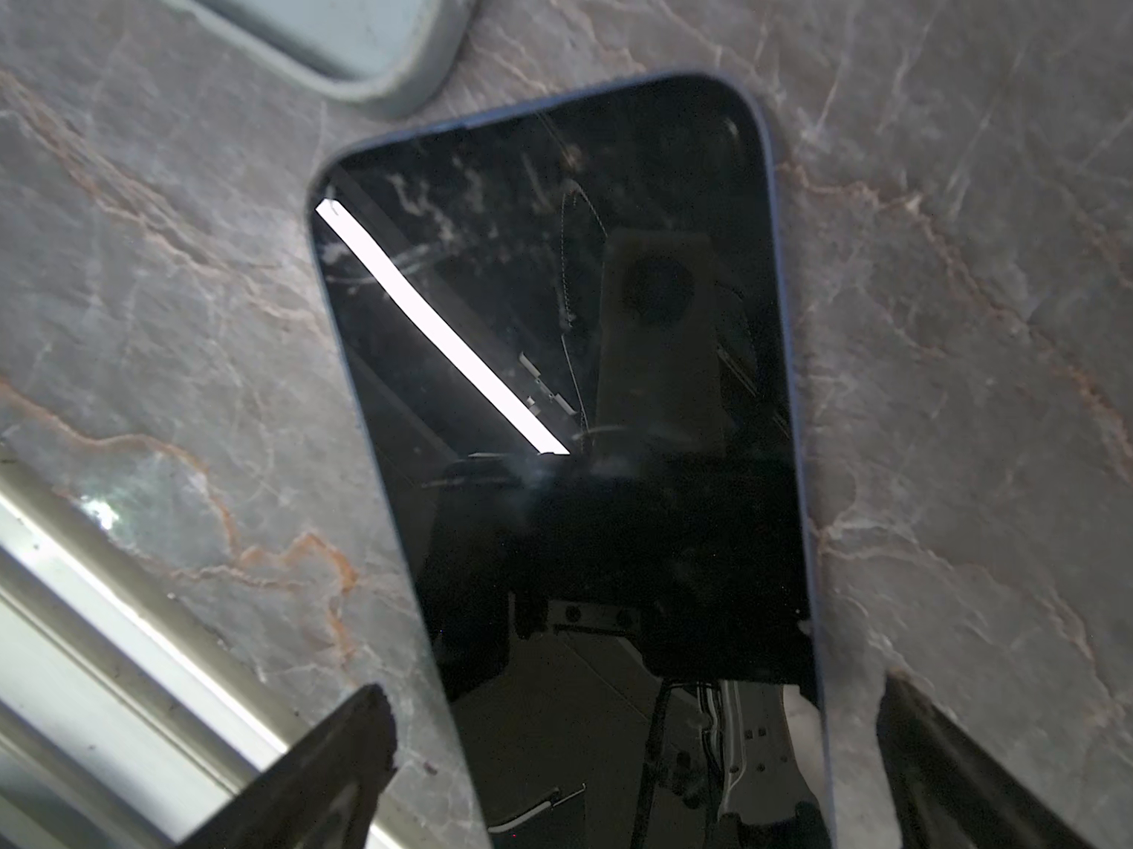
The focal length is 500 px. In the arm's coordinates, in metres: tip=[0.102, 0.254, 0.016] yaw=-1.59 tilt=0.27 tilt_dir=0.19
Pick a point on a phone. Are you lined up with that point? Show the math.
Phone: at (550, 267)
Spot straight below the gripper: (627, 688)
Offset right in the picture ≈ -0.011 m
Offset up in the picture ≈ 0.076 m
Picture right, in the arm's axes = (cos(yaw), sin(yaw)) = (cos(-1.59), sin(-1.59)) = (-0.019, -1.000)
Picture up, in the arm's axes = (-sin(yaw), cos(yaw)) = (1.000, -0.019)
Move = offset right * picture right + offset up * picture up = -0.011 * (-0.019, -1.000) + 0.076 * (1.000, -0.019) = (0.076, 0.010) m
Goal = tip + move = (0.102, 0.254) + (0.076, 0.010) = (0.178, 0.264) m
Distance to move = sqrt(0.076^2 + 0.010^2) = 0.077 m
Lined up (within 0.02 m)? 0.077 >= 0.02, so no
